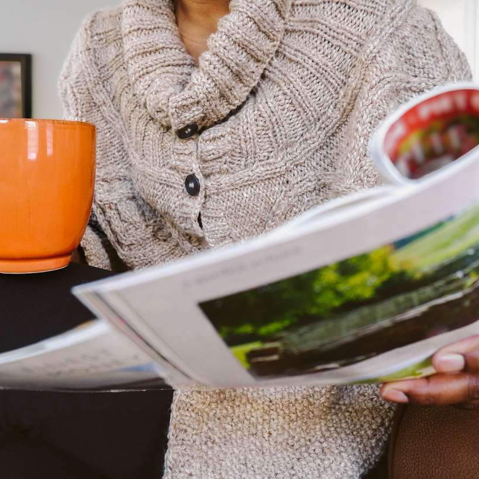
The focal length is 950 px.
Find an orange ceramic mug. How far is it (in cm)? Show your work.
Position in the image: (22, 189)
Edge pixels: (11, 119), (36, 271)
Size in pixels = sqrt((36 - 11)^2 + (271 - 119)^2) = 154 px
Real size ≈ 11.3 cm
Distance from the camera = focal length * real size / size in pixels = 950 * 11.3 / 154 = 69.7 cm
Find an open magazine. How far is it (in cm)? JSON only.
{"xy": [307, 281], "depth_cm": 50.3}
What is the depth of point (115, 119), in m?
1.007
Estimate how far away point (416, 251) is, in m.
0.508
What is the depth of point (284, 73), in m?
0.892
